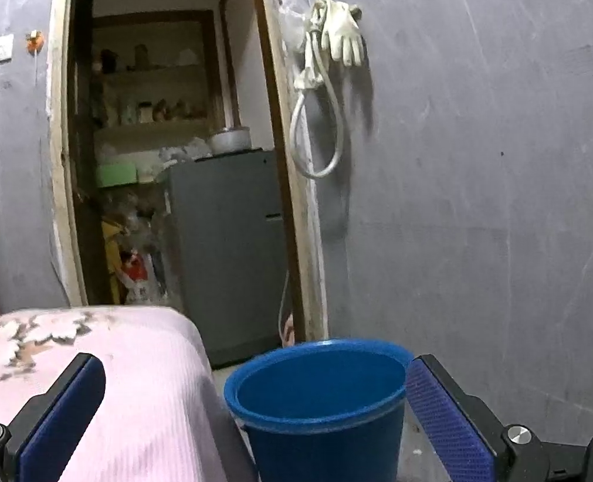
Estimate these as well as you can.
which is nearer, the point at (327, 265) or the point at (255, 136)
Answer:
Pretty sure it's the point at (327, 265).
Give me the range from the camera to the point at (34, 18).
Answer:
About 704 mm.
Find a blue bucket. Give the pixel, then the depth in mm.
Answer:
(321, 430), 342 mm
